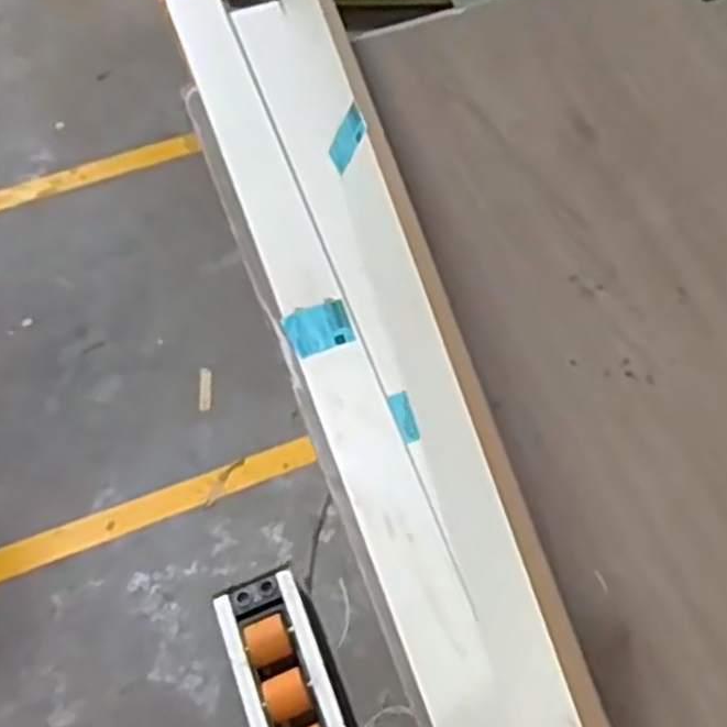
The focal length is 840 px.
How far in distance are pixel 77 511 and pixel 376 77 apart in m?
1.175

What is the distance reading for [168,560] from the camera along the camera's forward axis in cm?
153.7

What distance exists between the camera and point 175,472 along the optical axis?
1.665m

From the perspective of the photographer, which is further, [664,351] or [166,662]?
[166,662]

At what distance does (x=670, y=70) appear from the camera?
772 mm

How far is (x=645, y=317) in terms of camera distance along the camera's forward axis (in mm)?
634

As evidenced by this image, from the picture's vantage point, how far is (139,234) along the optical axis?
1.866 m

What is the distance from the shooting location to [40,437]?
5.696ft

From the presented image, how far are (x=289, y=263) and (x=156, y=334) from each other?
116.8 cm

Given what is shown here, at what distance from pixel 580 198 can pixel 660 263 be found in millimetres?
90

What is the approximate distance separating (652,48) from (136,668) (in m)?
1.234

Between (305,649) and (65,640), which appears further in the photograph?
(65,640)

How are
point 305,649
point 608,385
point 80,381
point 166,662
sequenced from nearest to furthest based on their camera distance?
point 305,649 < point 608,385 < point 166,662 < point 80,381

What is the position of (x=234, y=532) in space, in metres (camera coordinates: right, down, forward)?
(-0.221, 0.305, 1.541)

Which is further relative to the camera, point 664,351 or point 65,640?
point 65,640

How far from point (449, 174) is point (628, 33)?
26.1 centimetres

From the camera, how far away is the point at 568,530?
1.807 feet

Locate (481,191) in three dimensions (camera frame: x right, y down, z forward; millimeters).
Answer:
(101, -142, 703)

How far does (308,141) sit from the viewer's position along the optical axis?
72.1cm

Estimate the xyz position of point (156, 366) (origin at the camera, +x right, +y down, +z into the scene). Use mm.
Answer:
(-400, 10, 1761)

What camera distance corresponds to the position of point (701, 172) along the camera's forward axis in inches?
27.89

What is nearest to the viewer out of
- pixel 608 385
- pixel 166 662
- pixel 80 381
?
pixel 608 385

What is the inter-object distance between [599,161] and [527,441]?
11.15 inches
